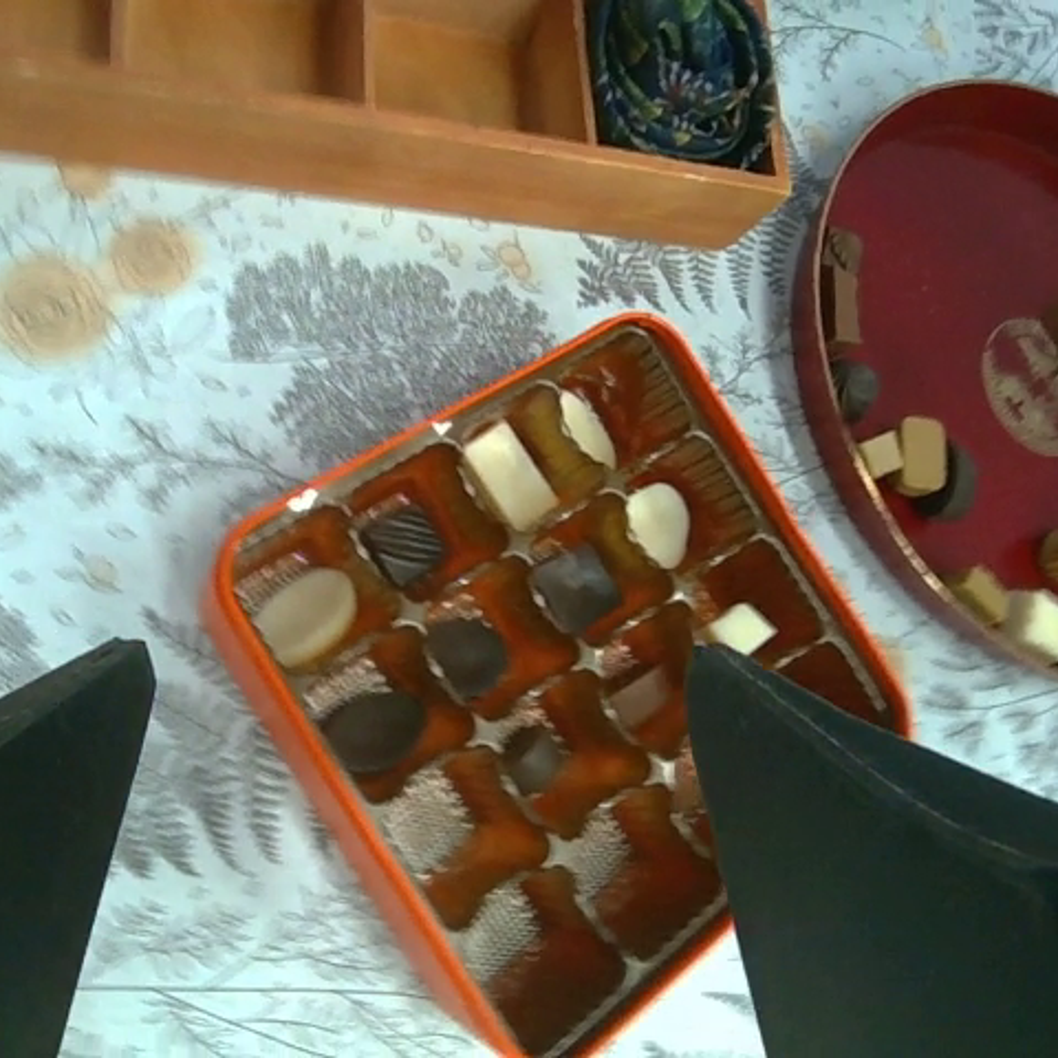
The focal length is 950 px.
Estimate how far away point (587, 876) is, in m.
0.30
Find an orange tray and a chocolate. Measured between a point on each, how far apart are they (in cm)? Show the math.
Orange tray: pixel (547, 893), depth ≈ 30.0 cm
Chocolate: pixel (371, 726), depth ≈ 29.3 cm
Gap across the image ≈ 7.8 cm
Depth gap = 30.0 - 29.3 = 0.7 cm
Distance = sqrt(gap across the image^2 + depth gap^2) = sqrt(7.8^2 + 0.7^2) = 7.8 cm
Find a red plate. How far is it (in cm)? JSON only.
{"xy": [995, 186], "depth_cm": 47.9}
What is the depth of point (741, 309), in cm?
41.5
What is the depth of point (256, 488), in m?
0.33
